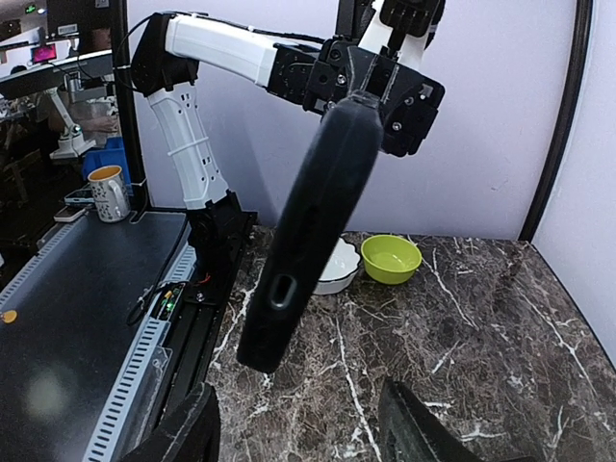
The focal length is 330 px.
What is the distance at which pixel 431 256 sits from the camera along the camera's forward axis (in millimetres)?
659

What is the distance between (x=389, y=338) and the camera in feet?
1.573

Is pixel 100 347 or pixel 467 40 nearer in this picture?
pixel 100 347

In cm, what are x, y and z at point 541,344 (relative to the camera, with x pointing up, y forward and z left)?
(-19.6, 44.6, -42.3)

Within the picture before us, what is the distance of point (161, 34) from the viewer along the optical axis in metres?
0.354

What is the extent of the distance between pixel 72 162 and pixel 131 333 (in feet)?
3.144

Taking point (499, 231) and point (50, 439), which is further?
point (499, 231)

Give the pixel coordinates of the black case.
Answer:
(313,221)

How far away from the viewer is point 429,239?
2.344 ft

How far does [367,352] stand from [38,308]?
0.588 meters

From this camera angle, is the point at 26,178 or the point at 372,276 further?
the point at 26,178

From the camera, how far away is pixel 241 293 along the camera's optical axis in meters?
0.555

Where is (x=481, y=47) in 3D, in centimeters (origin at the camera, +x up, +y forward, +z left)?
(38.2, 54.0, -38.0)

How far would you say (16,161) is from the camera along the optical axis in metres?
2.585

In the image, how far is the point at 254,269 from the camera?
61.3 cm

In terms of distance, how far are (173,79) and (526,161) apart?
2.549ft

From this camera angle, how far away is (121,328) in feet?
1.514

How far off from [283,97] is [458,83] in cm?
46.6
